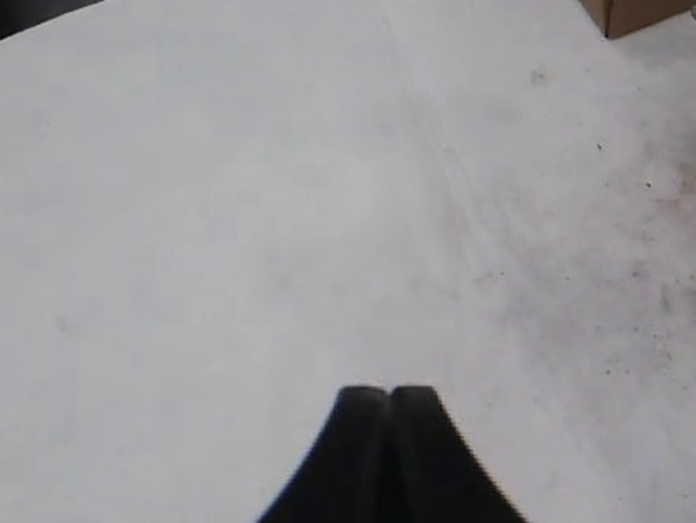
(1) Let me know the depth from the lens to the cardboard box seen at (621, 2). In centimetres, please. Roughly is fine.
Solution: ~41 centimetres
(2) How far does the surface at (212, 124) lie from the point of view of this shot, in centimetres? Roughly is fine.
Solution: ~47 centimetres
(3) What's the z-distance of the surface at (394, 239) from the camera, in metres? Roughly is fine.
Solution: ~0.41 metres
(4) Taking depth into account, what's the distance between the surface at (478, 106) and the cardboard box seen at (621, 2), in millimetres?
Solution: ~88 millimetres
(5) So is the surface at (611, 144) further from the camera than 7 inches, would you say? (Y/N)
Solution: Y
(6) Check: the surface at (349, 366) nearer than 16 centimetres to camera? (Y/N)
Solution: N
